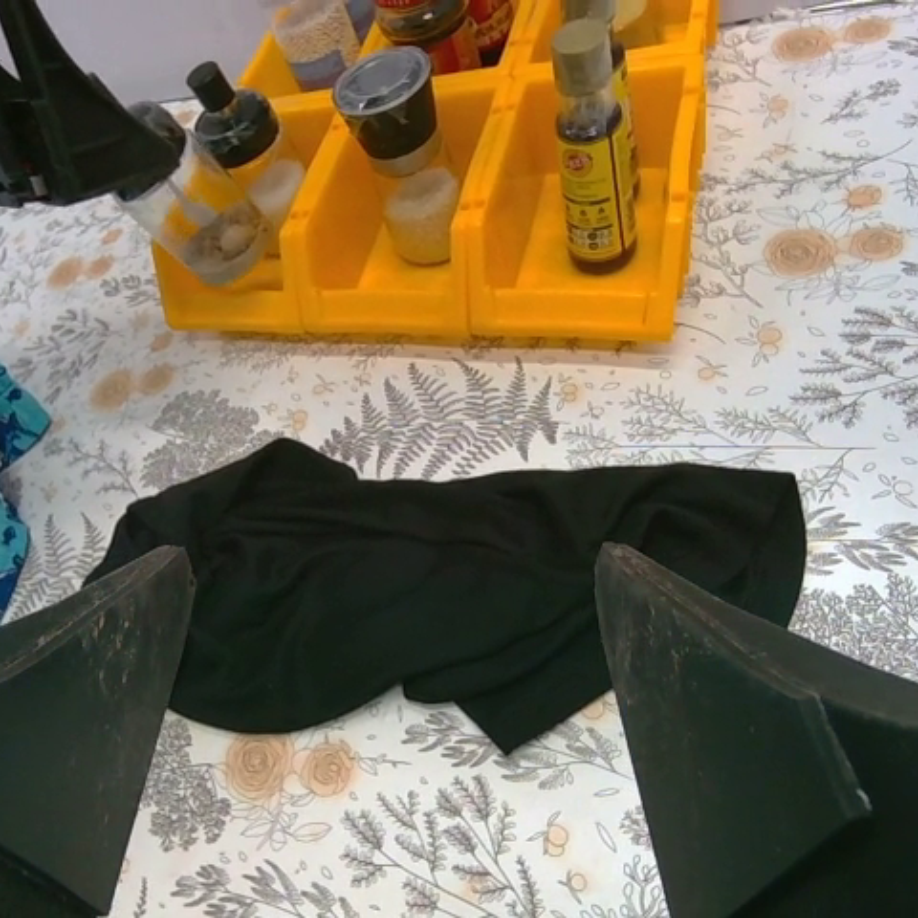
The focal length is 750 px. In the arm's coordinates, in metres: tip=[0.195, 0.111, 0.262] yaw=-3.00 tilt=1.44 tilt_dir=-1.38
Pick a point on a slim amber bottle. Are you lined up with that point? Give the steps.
Slim amber bottle: pixel (595, 153)
Spot straight below the gripper: (572, 776)
Gap right in the picture ≈ 0.061 m
Gap up in the picture ≈ 0.303 m
Picture right, in the arm's axes = (cos(yaw), sin(yaw)) = (cos(-3.00), sin(-3.00)) = (-0.990, -0.141)
Picture up, in the arm's axes = (-sin(yaw), cos(yaw)) = (0.141, -0.990)
Move = gap right * picture right + gap up * picture up = 0.061 * (-0.990, -0.141) + 0.303 * (0.141, -0.990) = (-0.018, -0.309) m
Target = tip + move = (0.195, 0.111) + (-0.018, -0.309) = (0.177, -0.198) m
Distance to move = sqrt((-0.018)^2 + (-0.309)^2) = 0.310 m
Lined up (within 0.02 m)? 0.310 >= 0.02, so no
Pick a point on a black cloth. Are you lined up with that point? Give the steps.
Black cloth: pixel (349, 588)
Spot straight below the gripper: (572, 776)
Gap right in the picture ≈ -0.109 m
Gap up in the picture ≈ 0.100 m
Picture right, in the arm's axes = (cos(yaw), sin(yaw)) = (cos(-3.00), sin(-3.00)) = (-0.990, -0.141)
Picture up, in the arm's axes = (-sin(yaw), cos(yaw)) = (0.141, -0.990)
Move = gap right * picture right + gap up * picture up = -0.109 * (-0.990, -0.141) + 0.100 * (0.141, -0.990) = (0.122, -0.084) m
Target = tip + move = (0.195, 0.111) + (0.122, -0.084) = (0.317, 0.027) m
Distance to move = sqrt(0.122^2 + (-0.084)^2) = 0.148 m
Lined up (within 0.02 m)? 0.148 >= 0.02, so no
